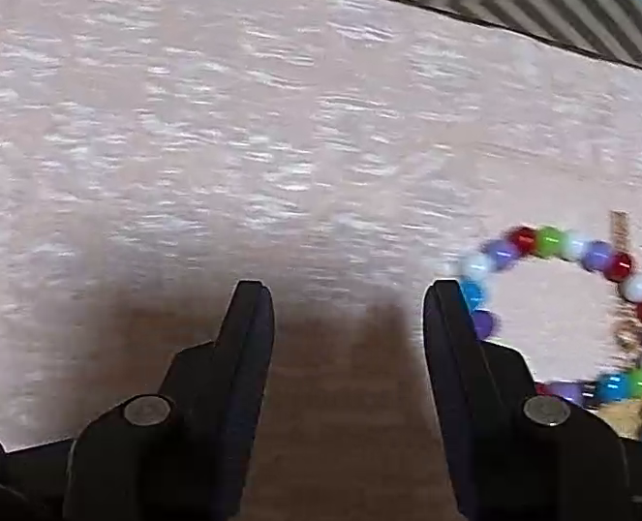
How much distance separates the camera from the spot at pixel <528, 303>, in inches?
6.5 inches

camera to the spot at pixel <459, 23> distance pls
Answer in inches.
7.7 inches

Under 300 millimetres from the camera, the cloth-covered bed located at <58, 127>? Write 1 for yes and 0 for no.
1

